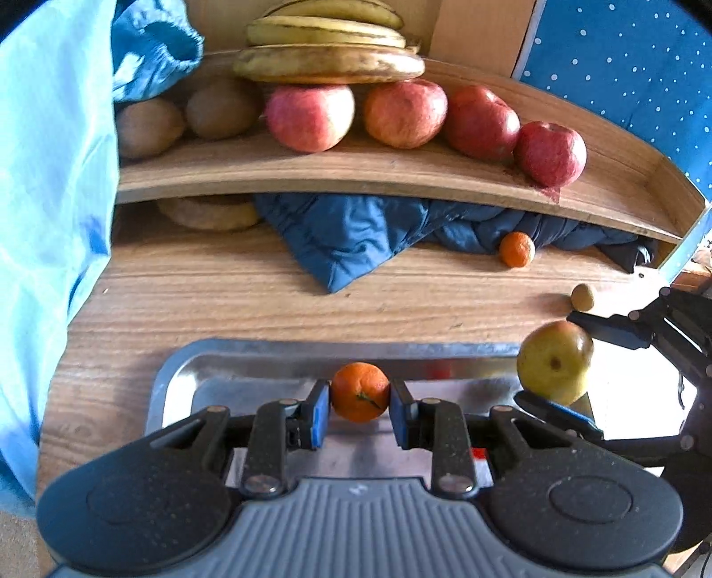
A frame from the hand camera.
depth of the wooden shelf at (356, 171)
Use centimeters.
21.5 centimeters
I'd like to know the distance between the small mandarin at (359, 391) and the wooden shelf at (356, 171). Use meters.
0.153 meters
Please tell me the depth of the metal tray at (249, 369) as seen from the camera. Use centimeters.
18.7 centimeters
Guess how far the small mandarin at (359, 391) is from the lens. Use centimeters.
13.4 centimeters
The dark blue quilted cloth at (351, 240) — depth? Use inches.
9.2 inches
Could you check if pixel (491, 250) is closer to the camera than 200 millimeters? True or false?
false
